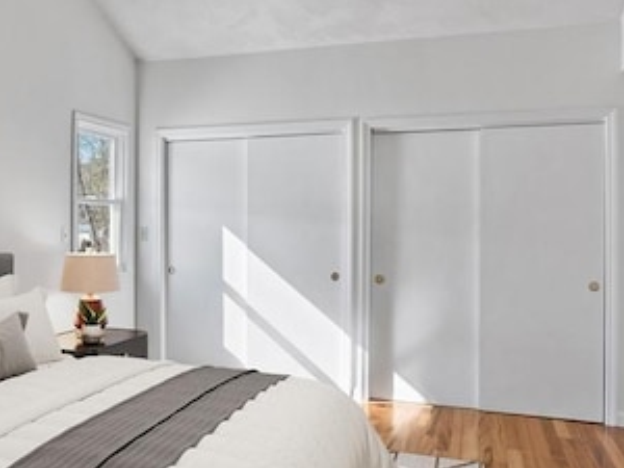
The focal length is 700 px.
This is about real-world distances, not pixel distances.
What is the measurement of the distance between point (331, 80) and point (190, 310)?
2051mm

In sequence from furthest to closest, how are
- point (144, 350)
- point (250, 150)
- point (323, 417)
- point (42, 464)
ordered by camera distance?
point (250, 150)
point (144, 350)
point (323, 417)
point (42, 464)

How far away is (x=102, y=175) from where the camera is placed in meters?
5.03

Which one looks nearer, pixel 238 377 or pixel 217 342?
pixel 238 377

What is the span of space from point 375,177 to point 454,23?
1147 mm

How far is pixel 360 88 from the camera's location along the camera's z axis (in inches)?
198

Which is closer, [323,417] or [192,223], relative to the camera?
[323,417]

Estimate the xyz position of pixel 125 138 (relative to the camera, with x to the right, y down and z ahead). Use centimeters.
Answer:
(-144, -74, 522)

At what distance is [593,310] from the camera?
476 centimetres

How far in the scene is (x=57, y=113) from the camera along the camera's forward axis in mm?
4301

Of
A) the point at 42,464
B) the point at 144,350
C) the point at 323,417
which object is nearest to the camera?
the point at 42,464

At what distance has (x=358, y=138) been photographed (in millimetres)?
5031

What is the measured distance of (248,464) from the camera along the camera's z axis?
1.98m

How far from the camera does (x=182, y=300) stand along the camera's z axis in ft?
17.7

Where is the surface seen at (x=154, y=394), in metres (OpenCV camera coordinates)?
(-0.60, 0.61, 2.60)

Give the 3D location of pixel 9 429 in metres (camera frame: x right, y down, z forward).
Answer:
(-0.95, 0.61, 2.07)

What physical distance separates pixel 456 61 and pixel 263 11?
135 centimetres

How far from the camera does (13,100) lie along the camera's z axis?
3.89 meters

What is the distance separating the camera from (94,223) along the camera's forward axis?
4899 millimetres

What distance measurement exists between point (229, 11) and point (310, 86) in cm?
80

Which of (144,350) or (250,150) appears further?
(250,150)

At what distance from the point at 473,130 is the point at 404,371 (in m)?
1.75

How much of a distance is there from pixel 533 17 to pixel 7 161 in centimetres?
340
